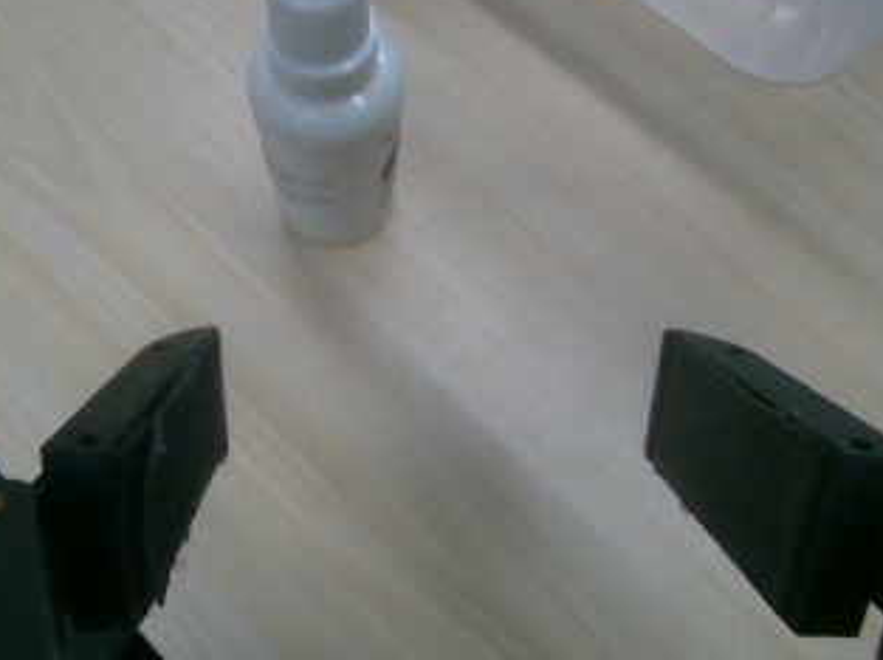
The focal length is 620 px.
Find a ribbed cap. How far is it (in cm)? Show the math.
Pixel: (317, 23)
Edges: (269, 23), (368, 23)
Size in the image = 368 − 269 = 99 px
Physical size ≈ 1.6 cm
Depth = focal length × physical size / size in the image = 620 × 1.6 / 99 = 10.0 cm
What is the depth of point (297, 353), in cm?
15.2
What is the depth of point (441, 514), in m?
0.14
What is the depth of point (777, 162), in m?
0.17
